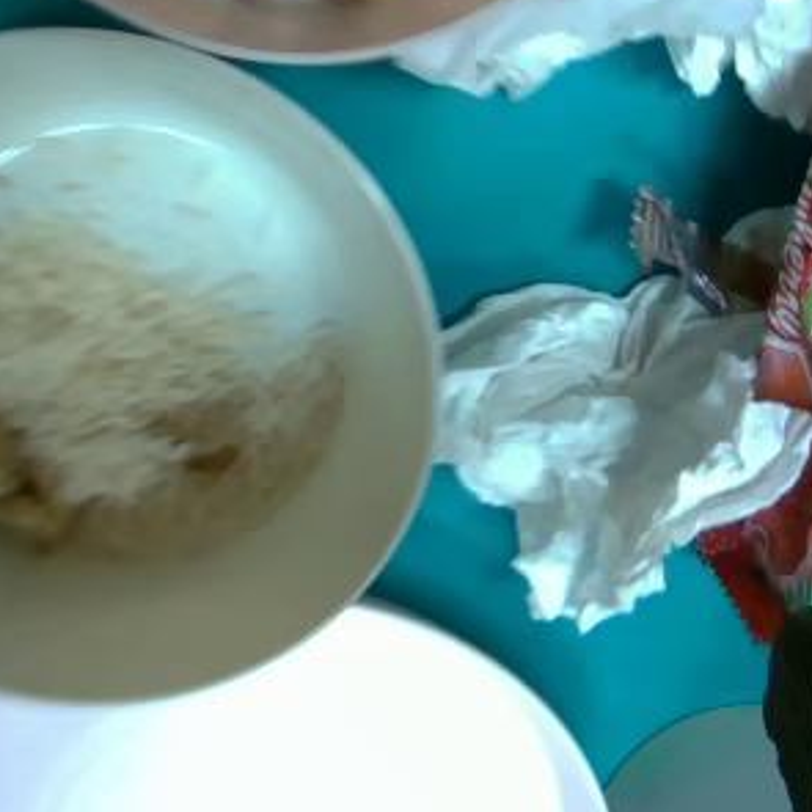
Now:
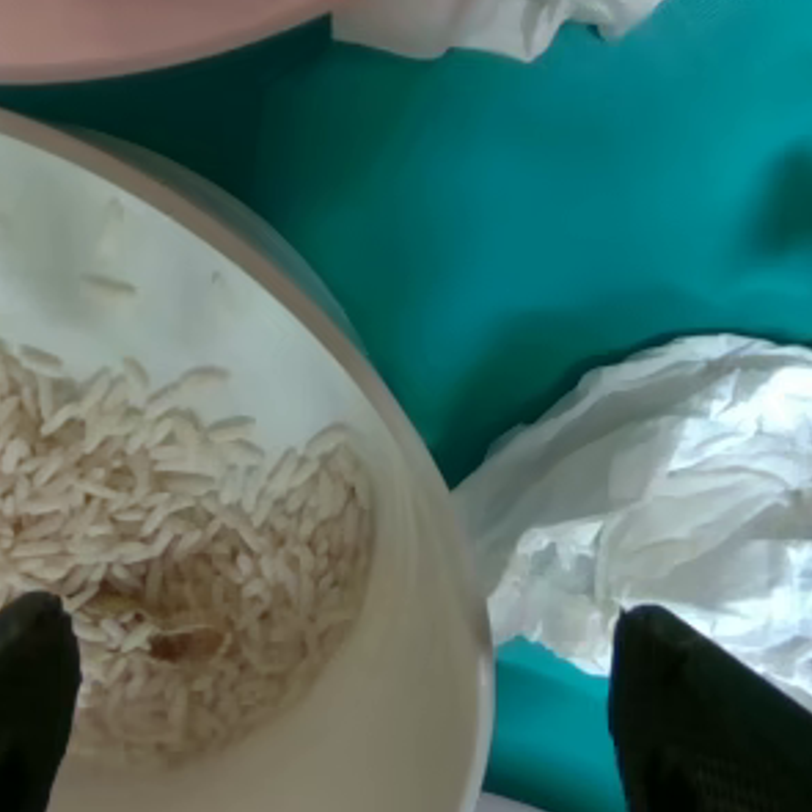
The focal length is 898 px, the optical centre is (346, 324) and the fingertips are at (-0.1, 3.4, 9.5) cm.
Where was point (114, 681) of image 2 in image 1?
[155, 487]
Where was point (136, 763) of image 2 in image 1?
[160, 552]
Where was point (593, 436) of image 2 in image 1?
[484, 336]
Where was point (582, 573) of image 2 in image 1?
[470, 422]
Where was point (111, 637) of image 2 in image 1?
[162, 450]
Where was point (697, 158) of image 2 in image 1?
[554, 177]
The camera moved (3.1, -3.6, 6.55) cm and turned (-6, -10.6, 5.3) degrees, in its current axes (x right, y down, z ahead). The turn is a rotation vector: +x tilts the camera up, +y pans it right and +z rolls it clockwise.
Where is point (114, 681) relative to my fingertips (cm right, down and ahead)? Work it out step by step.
In image 1: (155, 487)
Lens distortion: small
Corrected for the turn = (155, 487) rotated by (6, 10.6, -5.3) degrees = (336, 398)
Parallax in y = 398 - 681 = -283 px
Pixels from centre = 398 - 324 = 74 px
Depth = (focal length × move down - pixels from centre × move ahead) / parallax = (898 × (-3.6) - 74 × 6.55) / (-283) = (-3232.8 - 484.7) / (-283) = -3717.5 / (-283) = 13.1 cm
Right of the camera = (x - centre x) × depth / focal length = (114 - 346) × 13.1 / 898 = -3.4 cm
Down from the camera = (y - centre y) × depth / focal length = (681 - 324) × 13.1 / 898 = 5.2 cm
Offset = (right, down, depth) - fingertips = (-3.4, 5.2, 13.1) - (-0.1, 3.4, 9.5) = (-3.3, 1.8, 3.6) cm
Between the fingers? no
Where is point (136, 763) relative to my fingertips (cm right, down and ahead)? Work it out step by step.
In image 1: (160, 552)
Lens distortion: small
Corrected for the turn = (160, 552) rotated by (6, 10.6, -5.3) degrees = (347, 459)
Parallax in y = 459 - 763 = -304 px
Pixels from centre = 459 - 324 = 135 px
Depth = (focal length × move down - pixels from centre × move ahead) / parallax = (898 × (-3.6) - 135 × 6.55) / (-304) = (-3232.8 - 884.25) / (-304) = -4117.05 / (-304) = 13.5 cm
Right of the camera = (x - centre x) × depth / focal length = (136 - 346) × 13.5 / 898 = -3.2 cm
Down from the camera = (y - centre y) × depth / focal length = (763 - 324) × 13.5 / 898 = 6.6 cm
Offset = (right, down, depth) - fingertips = (-3.2, 6.6, 13.5) - (-0.1, 3.4, 9.5) = (-3.1, 3.2, 4.0) cm
Between the fingers? no
